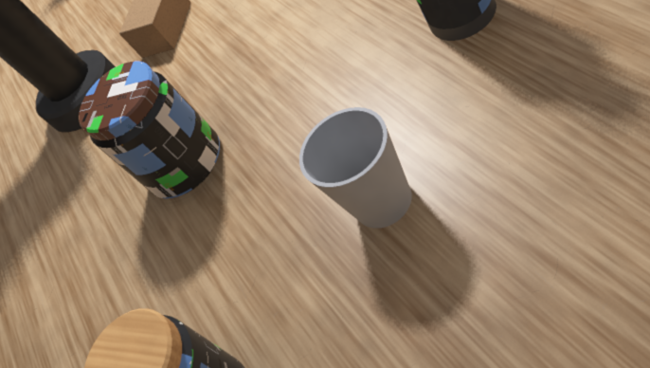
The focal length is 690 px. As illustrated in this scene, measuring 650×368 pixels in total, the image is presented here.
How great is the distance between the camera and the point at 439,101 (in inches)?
22.97

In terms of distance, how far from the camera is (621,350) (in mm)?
412

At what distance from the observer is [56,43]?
77.0cm

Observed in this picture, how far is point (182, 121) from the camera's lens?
2.036 ft

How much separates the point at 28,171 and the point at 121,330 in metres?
0.430

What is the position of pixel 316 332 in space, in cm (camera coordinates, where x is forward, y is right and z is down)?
(51.3, -0.6, 11.0)

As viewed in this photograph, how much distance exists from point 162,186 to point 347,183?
239 mm

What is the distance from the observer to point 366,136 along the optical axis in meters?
0.528

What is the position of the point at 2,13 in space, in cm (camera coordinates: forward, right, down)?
(71.3, -33.7, -17.8)

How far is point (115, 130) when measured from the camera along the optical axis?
586 millimetres

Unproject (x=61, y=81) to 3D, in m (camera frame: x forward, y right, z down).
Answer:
(0.781, -0.302, -0.118)

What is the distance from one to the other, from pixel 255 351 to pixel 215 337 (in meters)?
0.043

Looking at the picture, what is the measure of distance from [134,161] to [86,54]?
28.4 cm

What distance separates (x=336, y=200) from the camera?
0.505 meters

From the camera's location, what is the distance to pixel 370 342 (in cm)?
48.8

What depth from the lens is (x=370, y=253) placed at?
53.0 centimetres
